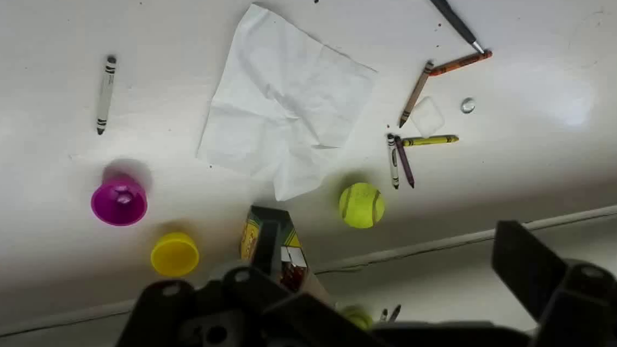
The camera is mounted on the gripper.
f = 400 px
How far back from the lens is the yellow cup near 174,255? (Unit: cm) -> That's 51.8 centimetres.
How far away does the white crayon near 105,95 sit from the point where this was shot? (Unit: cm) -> The camera is 43.8 centimetres from the white crayon near 105,95.
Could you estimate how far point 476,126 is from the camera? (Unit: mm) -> About 572 millimetres from the camera.
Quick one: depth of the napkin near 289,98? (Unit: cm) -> The camera is 48.6 centimetres from the napkin near 289,98.
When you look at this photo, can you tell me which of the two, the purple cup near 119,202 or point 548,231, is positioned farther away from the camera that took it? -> Point 548,231 lies farther out.
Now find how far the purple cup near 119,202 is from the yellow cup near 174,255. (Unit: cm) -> Close to 9.5 centimetres.
